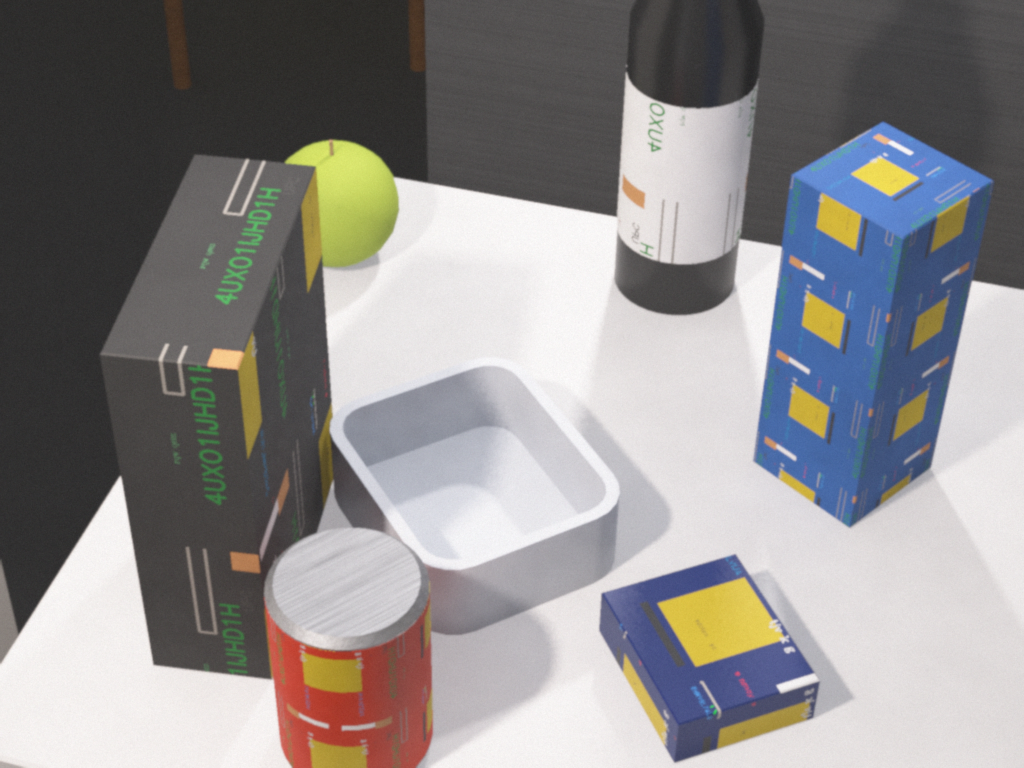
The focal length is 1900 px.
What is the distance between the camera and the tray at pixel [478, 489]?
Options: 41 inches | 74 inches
41 inches
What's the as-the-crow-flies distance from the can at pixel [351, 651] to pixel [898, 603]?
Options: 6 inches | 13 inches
13 inches
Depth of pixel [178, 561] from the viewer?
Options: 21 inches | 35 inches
35 inches
